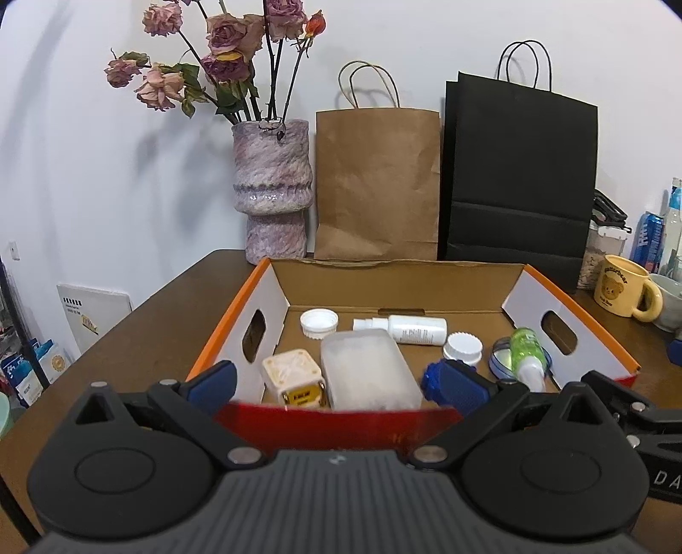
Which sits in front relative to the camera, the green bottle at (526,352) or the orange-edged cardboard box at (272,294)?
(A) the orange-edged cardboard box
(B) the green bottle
(B) the green bottle
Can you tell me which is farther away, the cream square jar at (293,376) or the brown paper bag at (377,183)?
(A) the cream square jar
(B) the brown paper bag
(B) the brown paper bag
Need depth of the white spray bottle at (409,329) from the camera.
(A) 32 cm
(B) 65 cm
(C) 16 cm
(A) 32 cm
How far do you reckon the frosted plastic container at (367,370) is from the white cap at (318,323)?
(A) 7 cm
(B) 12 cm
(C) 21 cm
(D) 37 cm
(B) 12 cm
